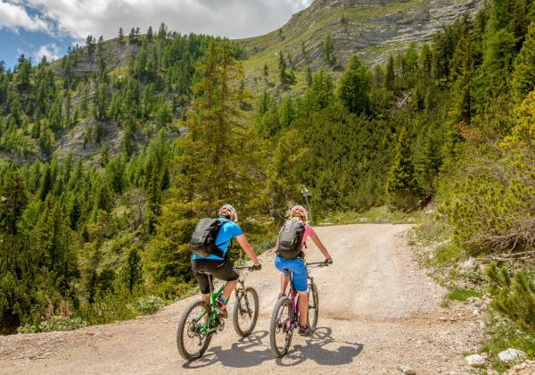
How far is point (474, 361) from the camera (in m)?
5.242
